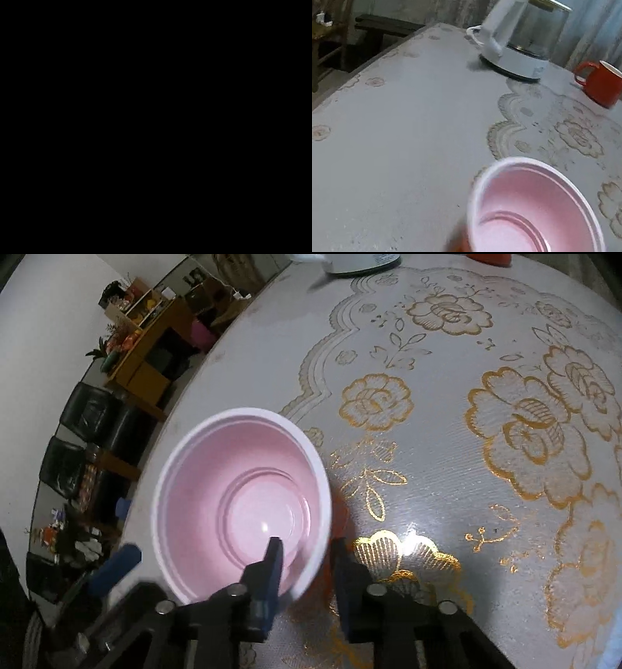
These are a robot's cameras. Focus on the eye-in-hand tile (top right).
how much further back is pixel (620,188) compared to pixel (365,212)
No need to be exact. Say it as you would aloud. five inches
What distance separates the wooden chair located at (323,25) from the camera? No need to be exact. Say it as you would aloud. sixty-three inches
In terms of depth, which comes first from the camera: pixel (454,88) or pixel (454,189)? pixel (454,189)
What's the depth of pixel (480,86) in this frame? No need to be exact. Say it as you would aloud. sixteen inches
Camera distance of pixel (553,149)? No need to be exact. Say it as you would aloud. thirteen inches
